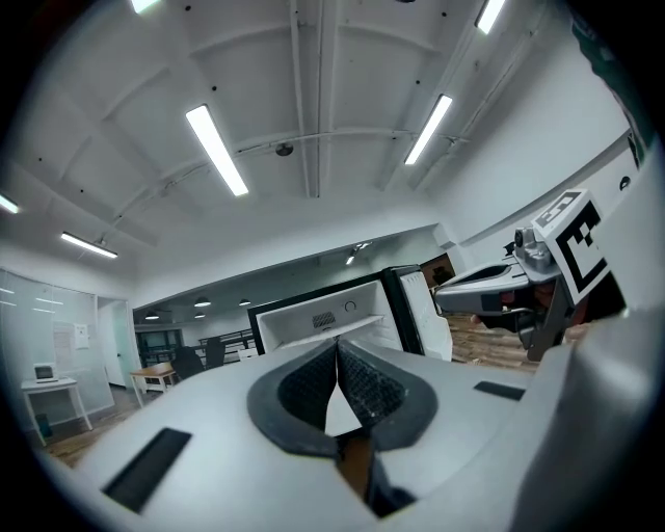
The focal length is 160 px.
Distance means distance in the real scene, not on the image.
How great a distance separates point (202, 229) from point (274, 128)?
7.901 feet

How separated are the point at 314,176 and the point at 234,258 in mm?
2124

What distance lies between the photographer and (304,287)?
404.0 cm

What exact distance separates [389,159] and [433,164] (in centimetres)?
98.2

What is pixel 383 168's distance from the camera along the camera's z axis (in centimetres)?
293.5

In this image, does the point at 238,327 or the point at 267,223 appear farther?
the point at 238,327

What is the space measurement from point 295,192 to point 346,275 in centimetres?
248.3

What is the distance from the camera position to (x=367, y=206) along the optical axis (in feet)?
10.593

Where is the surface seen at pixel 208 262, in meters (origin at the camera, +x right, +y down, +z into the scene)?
(-2.419, -0.058, 2.556)

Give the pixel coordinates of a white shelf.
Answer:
(343, 329)

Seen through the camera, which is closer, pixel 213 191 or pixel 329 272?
pixel 213 191

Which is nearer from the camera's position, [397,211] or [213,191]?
[213,191]

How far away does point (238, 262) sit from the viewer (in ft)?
8.702

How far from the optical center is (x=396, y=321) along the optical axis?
43.1cm

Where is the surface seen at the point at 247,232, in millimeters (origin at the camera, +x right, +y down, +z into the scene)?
(-1655, -641, 2770)

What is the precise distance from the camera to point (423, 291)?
584 millimetres

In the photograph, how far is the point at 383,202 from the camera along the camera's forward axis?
3.303 meters

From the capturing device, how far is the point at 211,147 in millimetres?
1015
